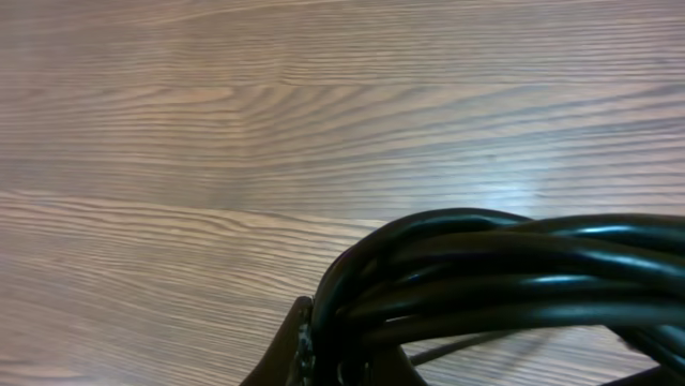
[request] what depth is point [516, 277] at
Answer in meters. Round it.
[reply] 0.07 m.
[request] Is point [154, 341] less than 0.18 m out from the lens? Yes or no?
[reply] No.
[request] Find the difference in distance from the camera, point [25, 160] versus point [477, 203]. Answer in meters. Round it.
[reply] 0.12 m.
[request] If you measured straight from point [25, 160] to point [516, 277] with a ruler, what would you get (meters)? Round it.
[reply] 0.51 m.
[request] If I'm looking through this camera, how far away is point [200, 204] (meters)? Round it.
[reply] 0.33 m.
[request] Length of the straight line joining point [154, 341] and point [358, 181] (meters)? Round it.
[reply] 0.23 m.
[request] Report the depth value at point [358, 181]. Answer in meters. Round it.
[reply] 0.29 m.
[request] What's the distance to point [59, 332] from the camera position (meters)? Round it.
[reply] 0.33 m.
